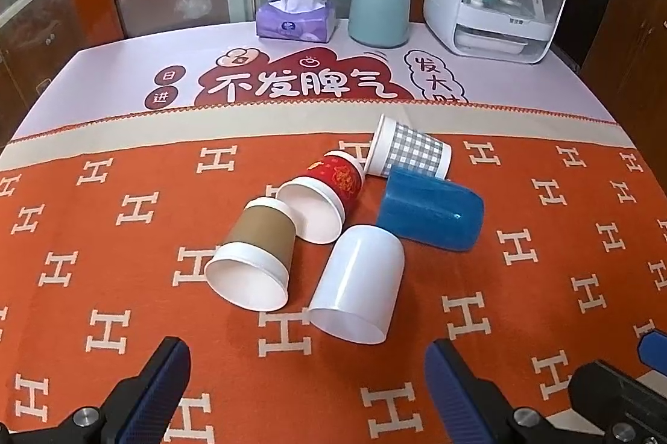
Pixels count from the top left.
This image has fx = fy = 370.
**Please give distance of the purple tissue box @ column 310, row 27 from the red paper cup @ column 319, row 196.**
44.2 cm

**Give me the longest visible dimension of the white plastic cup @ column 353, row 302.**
10.4 cm

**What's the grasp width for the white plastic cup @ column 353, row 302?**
6.6 cm

